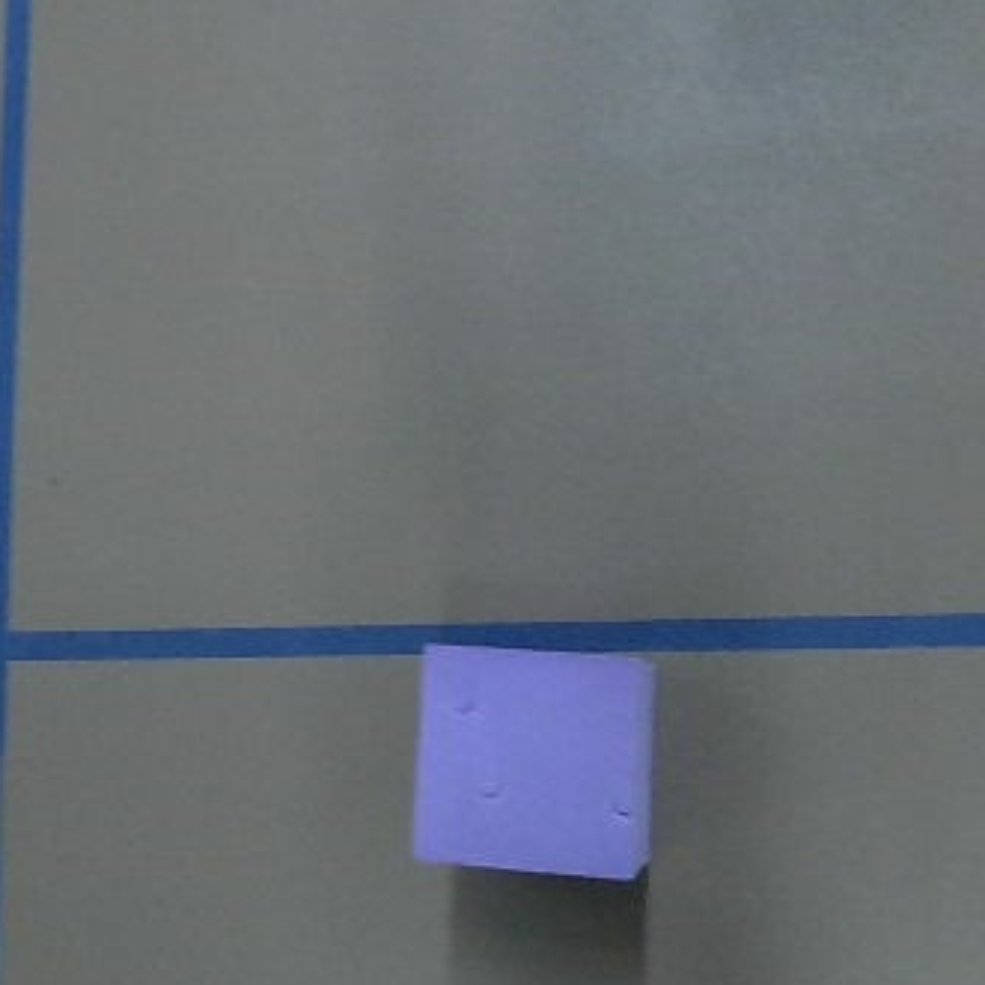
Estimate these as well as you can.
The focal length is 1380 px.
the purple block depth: 381 millimetres
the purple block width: 64 millimetres
